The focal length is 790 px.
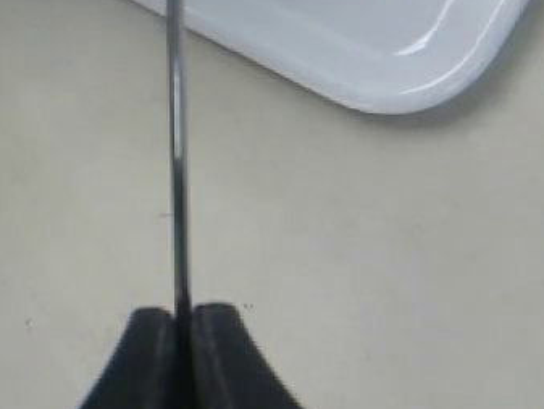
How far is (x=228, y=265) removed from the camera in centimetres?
26.0

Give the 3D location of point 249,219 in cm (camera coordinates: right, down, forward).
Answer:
(-0.7, 0.5, 25.7)

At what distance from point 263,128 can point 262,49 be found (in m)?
0.025

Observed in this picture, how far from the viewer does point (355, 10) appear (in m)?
0.240

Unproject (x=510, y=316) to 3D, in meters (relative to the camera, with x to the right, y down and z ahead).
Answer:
(0.068, 0.032, 0.244)

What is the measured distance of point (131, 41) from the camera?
0.258 meters

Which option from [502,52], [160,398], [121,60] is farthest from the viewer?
[121,60]

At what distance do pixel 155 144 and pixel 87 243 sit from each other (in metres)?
0.043

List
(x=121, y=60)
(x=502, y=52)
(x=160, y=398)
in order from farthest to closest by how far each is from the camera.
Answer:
(x=121, y=60), (x=502, y=52), (x=160, y=398)

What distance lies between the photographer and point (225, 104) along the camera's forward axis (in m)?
0.254

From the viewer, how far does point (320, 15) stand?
24.2 cm

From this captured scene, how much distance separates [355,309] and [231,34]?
0.306ft

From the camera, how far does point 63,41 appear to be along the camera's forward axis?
0.863 feet

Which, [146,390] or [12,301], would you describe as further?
[12,301]

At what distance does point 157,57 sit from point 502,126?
0.108 metres

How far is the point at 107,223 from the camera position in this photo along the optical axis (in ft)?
0.879

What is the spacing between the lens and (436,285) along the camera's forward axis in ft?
0.812

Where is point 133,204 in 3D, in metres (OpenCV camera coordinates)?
(-0.047, 0.000, 0.265)

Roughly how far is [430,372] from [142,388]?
0.570ft

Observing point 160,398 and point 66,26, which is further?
point 66,26

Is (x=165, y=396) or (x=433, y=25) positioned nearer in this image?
(x=165, y=396)

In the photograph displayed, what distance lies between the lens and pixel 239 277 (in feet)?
0.853

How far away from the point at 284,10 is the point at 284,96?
0.026 m
